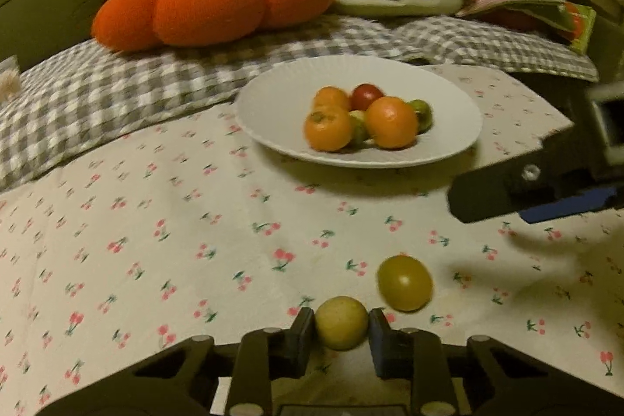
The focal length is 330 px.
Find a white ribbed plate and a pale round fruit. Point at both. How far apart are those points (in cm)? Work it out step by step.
White ribbed plate: pixel (274, 106), depth ≈ 27.1 cm
Pale round fruit: pixel (342, 317), depth ≈ 14.3 cm
Offset across the image ≈ 16.6 cm
Depth offset = 27.1 − 14.3 = 12.8 cm
Straight-line distance = √(offset across the image² + depth offset²) = √(16.6² + 12.8²) = 21.0 cm
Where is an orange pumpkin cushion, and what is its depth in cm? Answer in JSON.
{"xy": [213, 3], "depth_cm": 25.5}
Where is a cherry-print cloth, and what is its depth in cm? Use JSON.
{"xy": [179, 230], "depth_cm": 20.4}
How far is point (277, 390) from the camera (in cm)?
14.3
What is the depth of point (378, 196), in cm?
23.3
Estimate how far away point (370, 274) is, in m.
0.192
